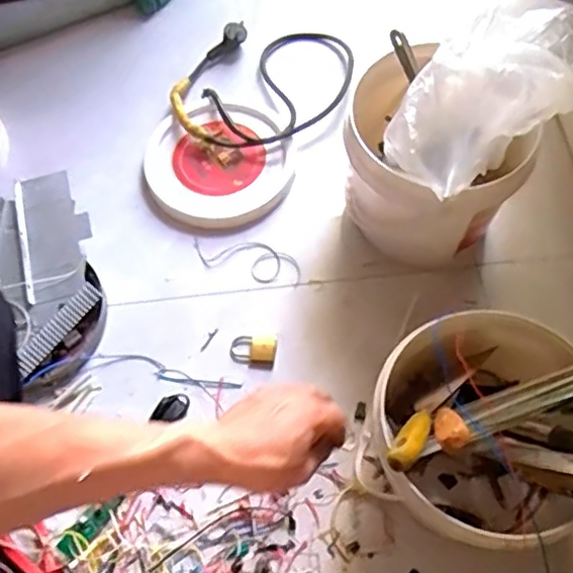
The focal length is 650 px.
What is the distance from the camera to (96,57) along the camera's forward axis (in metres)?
1.111

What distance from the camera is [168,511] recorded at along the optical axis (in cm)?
76.6

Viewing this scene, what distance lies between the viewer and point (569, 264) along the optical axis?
35.63 inches

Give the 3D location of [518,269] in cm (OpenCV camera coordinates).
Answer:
(32.0, -2.4, 89.3)

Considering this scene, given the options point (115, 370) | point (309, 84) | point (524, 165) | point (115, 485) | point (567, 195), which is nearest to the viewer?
point (115, 485)

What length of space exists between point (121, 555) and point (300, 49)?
81.3cm

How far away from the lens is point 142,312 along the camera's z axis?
88.7 centimetres

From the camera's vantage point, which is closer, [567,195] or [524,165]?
[524,165]

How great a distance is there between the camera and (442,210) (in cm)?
72.9

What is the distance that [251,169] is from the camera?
96.7cm

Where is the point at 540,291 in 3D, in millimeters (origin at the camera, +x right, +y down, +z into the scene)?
(343, 7, 878)

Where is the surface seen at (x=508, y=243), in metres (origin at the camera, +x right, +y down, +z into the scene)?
(0.312, -0.061, 0.910)

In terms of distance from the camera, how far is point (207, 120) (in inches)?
39.85

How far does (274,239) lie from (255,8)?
3.317 feet

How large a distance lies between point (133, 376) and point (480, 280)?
0.476 meters

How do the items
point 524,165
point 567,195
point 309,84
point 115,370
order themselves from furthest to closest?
point 309,84 > point 567,195 > point 115,370 > point 524,165

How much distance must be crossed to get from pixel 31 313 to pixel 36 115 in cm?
38.4

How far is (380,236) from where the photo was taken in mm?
850

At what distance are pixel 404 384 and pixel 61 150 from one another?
0.688 meters

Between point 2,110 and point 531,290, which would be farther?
point 2,110

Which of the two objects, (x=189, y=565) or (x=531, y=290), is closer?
(x=189, y=565)

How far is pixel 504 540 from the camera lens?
60.6 cm

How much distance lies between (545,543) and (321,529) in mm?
247
